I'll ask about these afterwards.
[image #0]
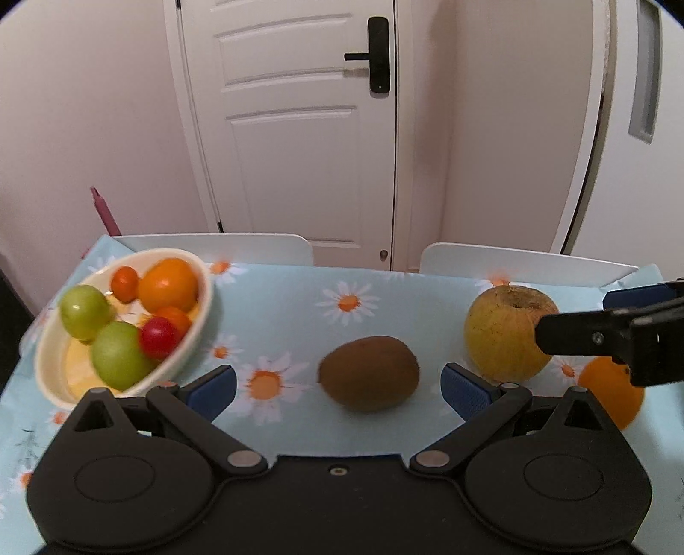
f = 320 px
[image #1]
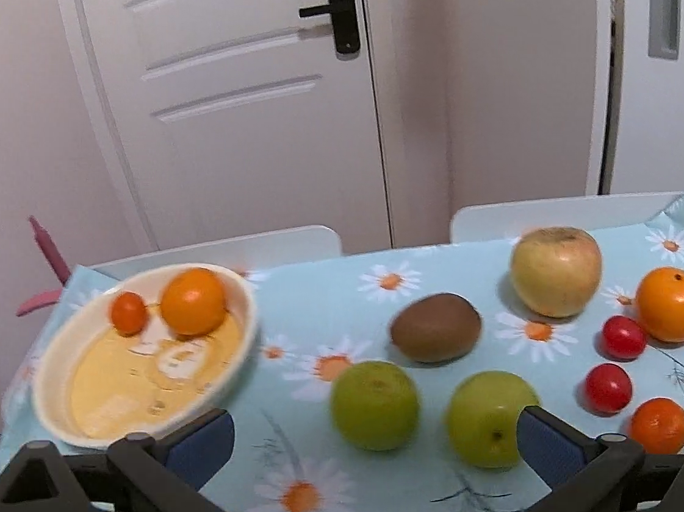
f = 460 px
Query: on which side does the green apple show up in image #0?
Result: left
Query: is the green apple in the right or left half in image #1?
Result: right
